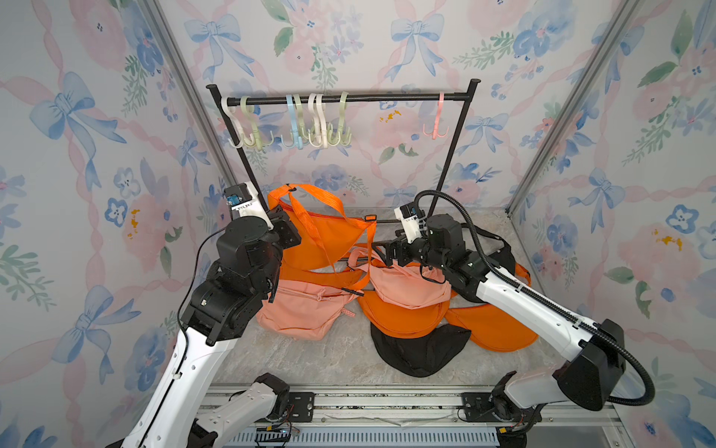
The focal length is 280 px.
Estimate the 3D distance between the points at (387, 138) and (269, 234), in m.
0.760
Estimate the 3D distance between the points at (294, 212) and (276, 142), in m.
0.550
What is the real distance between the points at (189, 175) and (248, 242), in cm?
68.5
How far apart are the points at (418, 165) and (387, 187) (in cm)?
16.0
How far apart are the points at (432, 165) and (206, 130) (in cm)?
82.6
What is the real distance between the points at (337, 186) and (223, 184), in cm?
45.2
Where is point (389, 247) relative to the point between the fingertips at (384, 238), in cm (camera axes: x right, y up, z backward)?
0.3, -2.0, 10.5
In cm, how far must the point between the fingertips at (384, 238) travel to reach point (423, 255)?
14.5
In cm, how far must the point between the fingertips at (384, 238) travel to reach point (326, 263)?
17.3
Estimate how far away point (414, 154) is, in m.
1.067
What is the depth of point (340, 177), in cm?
115.1
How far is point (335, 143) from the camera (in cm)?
74.3
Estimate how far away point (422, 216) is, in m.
0.640
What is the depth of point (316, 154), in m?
1.065
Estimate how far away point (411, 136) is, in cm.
102.1
